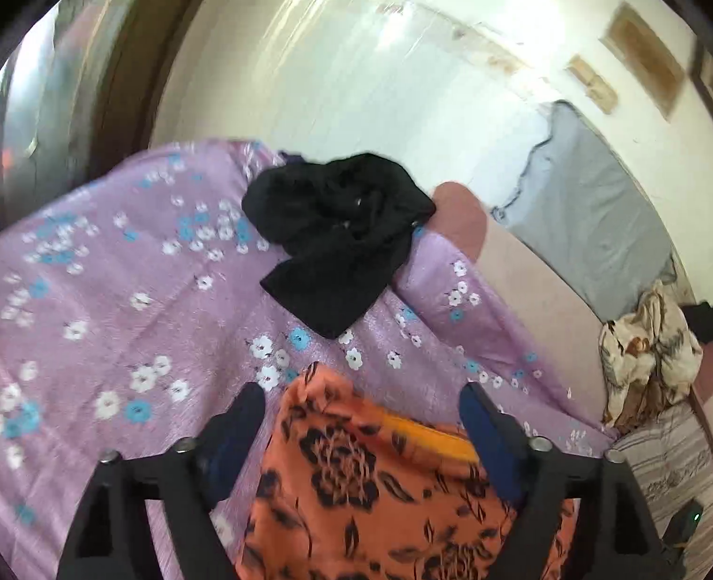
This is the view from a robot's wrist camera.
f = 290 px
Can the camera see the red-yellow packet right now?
no
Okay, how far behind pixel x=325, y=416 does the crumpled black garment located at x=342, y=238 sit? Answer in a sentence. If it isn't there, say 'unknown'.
The additional distance from the camera to the crumpled black garment located at x=342, y=238, beyond pixel x=325, y=416, is 0.156 m.
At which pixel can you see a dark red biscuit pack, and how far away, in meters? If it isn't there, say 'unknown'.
unknown
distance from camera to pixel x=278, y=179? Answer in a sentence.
In camera coordinates, pixel x=278, y=179 has a depth of 0.394 m.
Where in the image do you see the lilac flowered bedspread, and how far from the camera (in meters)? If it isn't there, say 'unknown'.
x=126, y=314, 0.207 m
